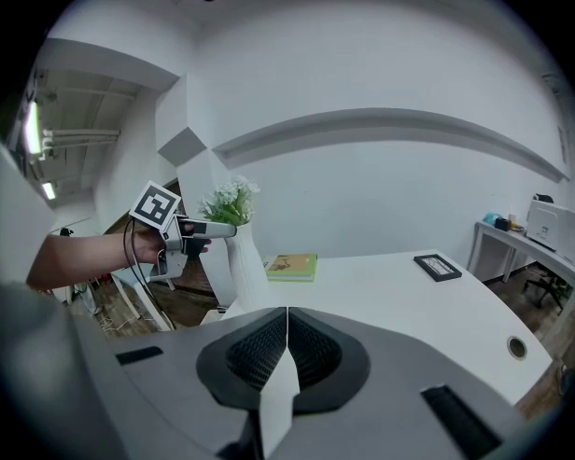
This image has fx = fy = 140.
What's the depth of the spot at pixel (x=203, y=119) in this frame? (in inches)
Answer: Roughly 30.7 in.
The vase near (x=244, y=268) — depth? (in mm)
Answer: It's 325 mm away.
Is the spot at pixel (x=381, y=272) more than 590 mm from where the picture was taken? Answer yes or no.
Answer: No.
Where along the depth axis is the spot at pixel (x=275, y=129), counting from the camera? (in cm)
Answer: That's 79.8 cm.
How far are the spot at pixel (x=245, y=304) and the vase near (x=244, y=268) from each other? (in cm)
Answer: approx 11.3 cm
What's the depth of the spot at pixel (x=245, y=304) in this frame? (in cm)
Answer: The camera is 34.7 cm from the spot at pixel (x=245, y=304).
